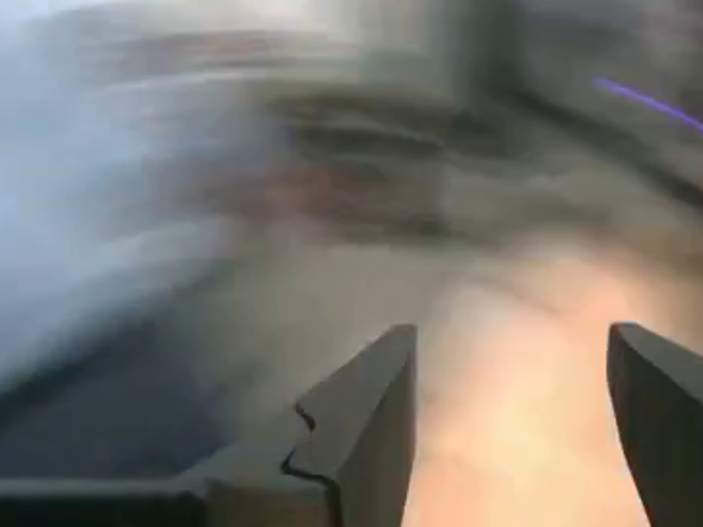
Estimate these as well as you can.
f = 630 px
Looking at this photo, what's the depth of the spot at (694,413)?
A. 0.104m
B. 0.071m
B
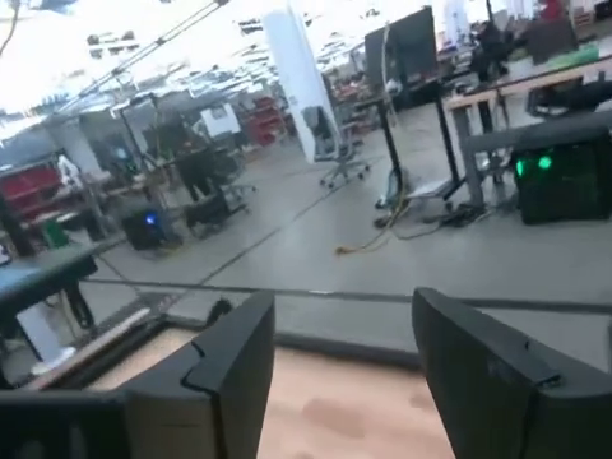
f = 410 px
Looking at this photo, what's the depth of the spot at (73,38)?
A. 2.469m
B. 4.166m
B
